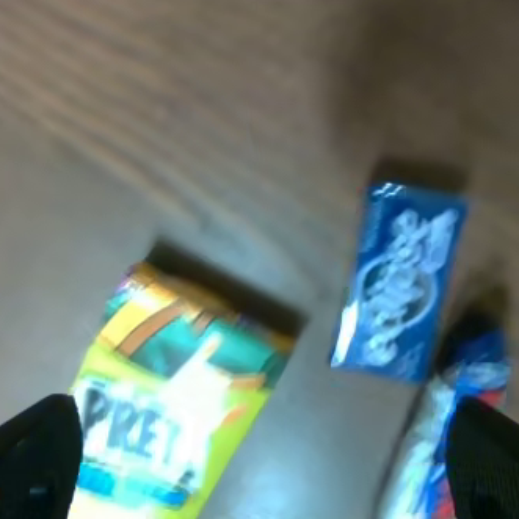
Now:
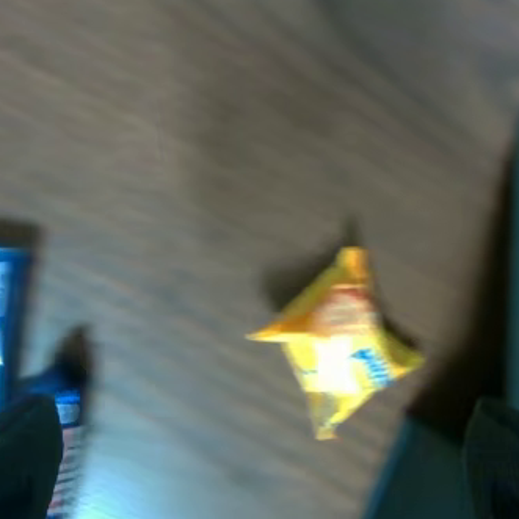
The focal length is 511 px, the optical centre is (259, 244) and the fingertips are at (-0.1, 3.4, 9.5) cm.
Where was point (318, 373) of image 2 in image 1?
out of view
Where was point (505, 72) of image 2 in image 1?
out of view
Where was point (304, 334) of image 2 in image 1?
out of view
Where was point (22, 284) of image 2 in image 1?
[457, 234]
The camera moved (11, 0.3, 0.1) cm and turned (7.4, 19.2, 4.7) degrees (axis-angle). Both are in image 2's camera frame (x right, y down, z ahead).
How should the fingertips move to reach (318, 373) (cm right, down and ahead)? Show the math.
Match in image 1: out of view, so can't triangulate
Depth by eye ≈ 22.7 cm
Right of the camera = (x - centre x) × depth / focal length = (318 - 259) × 22.7 / 511 = 2.6 cm
Down from the camera = (y - centre y) × depth / focal length = (373 - 244) × 22.7 / 511 = 5.7 cm
Offset = (right, down, depth) - fingertips = (2.6, 5.7, 22.7) - (-0.1, 3.4, 9.5) = (2.7, 2.3, 13.2) cm
Is that point where the fingertips would close? no
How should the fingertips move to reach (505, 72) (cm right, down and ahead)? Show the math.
Match in image 1: out of view, so can't triangulate
Depth by eye ≈ 27.4 cm
Right of the camera = (x - centre x) × depth / focal length = (505 - 259) × 27.4 / 511 = 13.2 cm
Down from the camera = (y - centre y) × depth / focal length = (72 - 244) × 27.4 / 511 = -9.2 cm
Offset = (right, down, depth) - fingertips = (13.2, -9.2, 27.4) - (-0.1, 3.4, 9.5) = (13.3, -12.6, 17.9) cm
Is that point where the fingertips would close? no
